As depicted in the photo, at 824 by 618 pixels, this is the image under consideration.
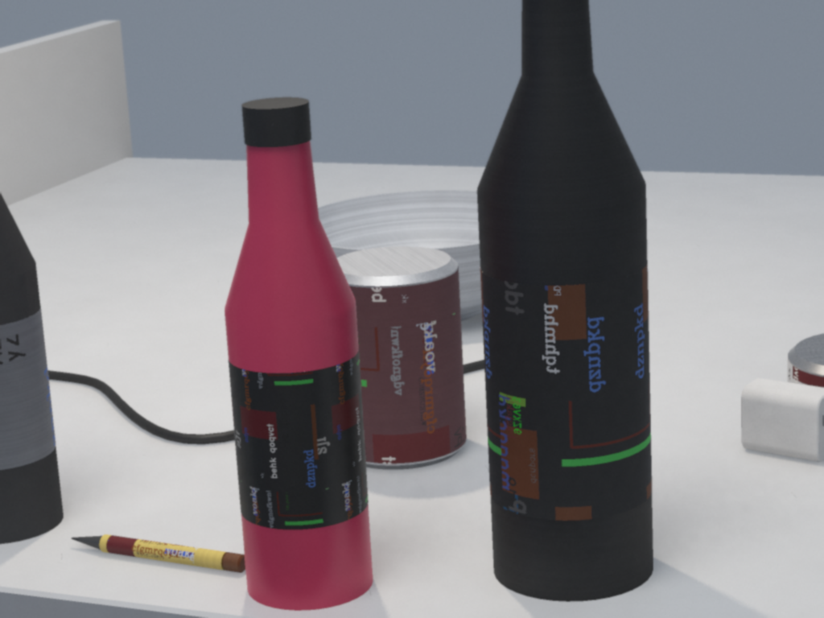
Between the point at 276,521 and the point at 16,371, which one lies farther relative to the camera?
the point at 16,371

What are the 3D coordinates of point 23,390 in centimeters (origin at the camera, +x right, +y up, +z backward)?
(-19.6, -4.1, -96.4)

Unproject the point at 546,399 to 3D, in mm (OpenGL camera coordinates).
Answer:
(60, -40, -849)

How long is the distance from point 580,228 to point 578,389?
73 millimetres

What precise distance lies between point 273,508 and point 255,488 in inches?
0.50

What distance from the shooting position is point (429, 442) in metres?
1.05

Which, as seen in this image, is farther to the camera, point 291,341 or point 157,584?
point 157,584

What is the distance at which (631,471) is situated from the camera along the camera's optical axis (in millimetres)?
867

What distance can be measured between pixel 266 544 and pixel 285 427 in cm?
5.9

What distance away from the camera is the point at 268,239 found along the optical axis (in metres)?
0.85

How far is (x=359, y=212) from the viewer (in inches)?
55.53

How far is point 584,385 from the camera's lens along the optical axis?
846 millimetres

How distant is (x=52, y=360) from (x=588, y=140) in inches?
22.30

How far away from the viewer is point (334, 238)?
4.571ft

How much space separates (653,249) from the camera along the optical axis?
1490 millimetres

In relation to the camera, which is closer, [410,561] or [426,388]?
[410,561]

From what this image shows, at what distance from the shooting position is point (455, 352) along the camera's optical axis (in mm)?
1050
